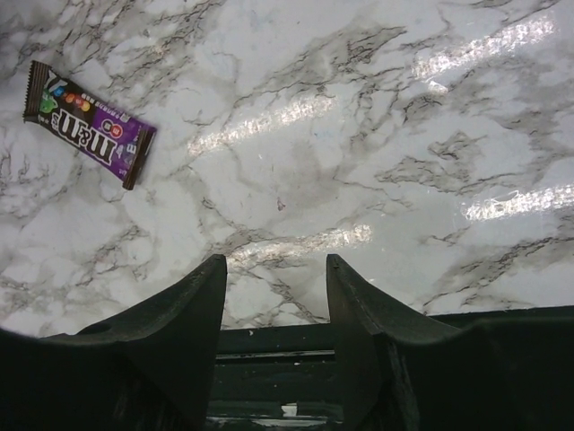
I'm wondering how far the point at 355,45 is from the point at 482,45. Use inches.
3.2 inches
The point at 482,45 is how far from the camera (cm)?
22.0 centimetres
